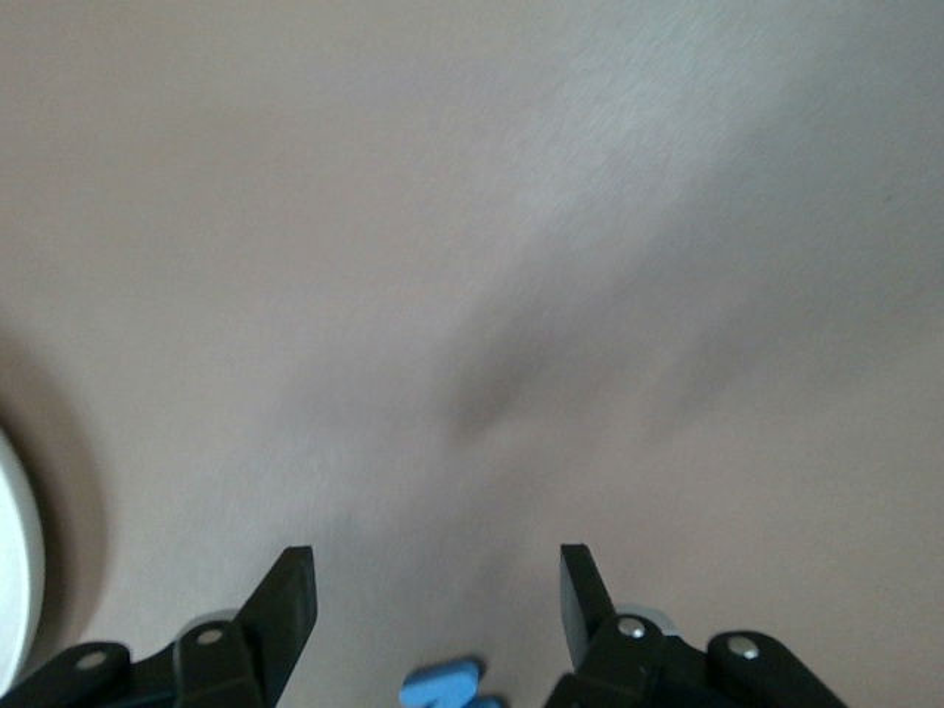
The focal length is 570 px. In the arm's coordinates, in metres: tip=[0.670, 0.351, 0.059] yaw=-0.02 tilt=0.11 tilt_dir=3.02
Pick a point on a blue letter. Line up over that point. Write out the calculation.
Blue letter: pixel (443, 683)
Going straight down, the gripper lands at: (463, 492)
Error right in the image ≈ -0.008 m
Error up in the image ≈ -0.076 m
Image right, in the arm's axes = (cos(yaw), sin(yaw)) = (cos(-0.02), sin(-0.02)) = (1.000, -0.020)
Image up, in the arm's axes = (-sin(yaw), cos(yaw)) = (0.020, 1.000)
Move = error right × image right + error up × image up = -0.008 × (1.000, -0.020) + (-0.076) × (0.020, 1.000) = (-0.010, -0.076) m
New position = tip + move = (0.670, 0.351) + (-0.010, -0.076) = (0.660, 0.275) m
Length of the move = √((-0.010)² + (-0.076)²) = 0.077 m
Lined up to begin with (within 0.02 m)? 0.077 ≥ 0.02, so no
